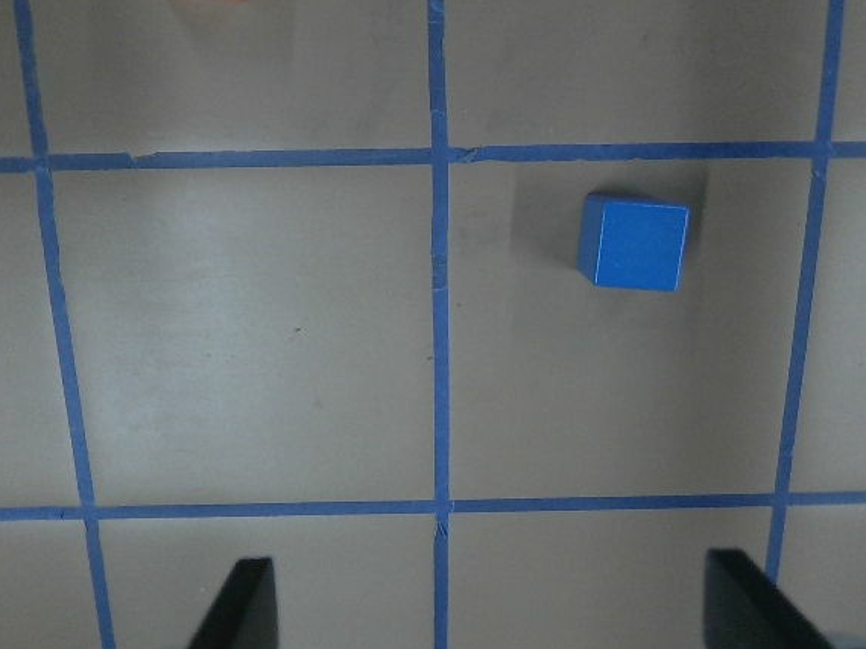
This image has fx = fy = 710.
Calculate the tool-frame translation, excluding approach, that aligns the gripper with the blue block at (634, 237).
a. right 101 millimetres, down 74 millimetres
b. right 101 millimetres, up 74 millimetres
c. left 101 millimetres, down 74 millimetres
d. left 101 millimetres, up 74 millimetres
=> b. right 101 millimetres, up 74 millimetres
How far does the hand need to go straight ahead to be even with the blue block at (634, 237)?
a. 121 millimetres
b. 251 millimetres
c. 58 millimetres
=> b. 251 millimetres
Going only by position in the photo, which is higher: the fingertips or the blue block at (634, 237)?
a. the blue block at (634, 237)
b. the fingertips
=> a. the blue block at (634, 237)
